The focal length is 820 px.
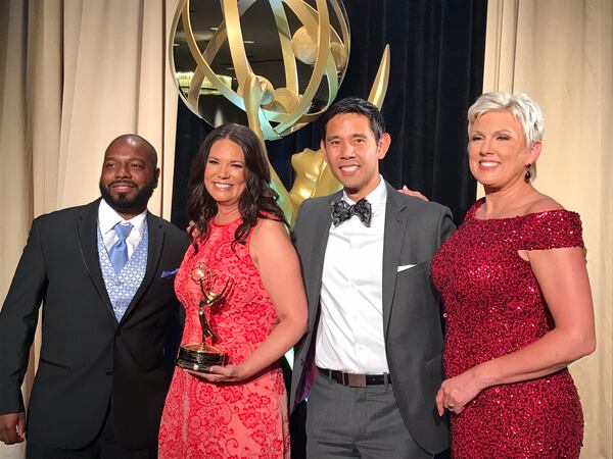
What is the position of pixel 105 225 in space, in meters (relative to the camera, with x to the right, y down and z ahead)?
(-0.68, -0.01, 2.79)

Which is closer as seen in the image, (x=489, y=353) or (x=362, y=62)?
(x=489, y=353)

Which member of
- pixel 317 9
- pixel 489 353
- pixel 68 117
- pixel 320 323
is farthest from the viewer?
pixel 68 117

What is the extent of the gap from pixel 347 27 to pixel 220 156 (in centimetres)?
149

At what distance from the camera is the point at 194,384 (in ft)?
8.07

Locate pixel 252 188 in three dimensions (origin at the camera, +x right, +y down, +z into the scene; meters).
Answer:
(-0.17, -0.13, 2.54)

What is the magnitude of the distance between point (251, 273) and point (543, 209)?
0.86m

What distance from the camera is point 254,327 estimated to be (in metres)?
2.45

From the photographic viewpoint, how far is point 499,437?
7.04ft

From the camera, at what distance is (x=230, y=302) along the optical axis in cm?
244

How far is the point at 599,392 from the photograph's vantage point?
3.77m

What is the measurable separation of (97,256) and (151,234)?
215 mm

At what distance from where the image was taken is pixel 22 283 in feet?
8.90

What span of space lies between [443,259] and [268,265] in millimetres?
517

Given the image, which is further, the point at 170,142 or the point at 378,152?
the point at 170,142

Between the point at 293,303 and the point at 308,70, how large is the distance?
65.6 inches

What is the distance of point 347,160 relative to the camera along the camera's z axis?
2545mm

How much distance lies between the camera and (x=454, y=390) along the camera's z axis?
2182mm

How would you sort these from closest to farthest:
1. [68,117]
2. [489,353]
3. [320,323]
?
[489,353]
[320,323]
[68,117]

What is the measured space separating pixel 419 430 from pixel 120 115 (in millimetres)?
2611

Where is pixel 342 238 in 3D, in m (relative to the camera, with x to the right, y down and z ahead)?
(0.11, 0.03, 2.58)

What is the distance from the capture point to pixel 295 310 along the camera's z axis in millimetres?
2430
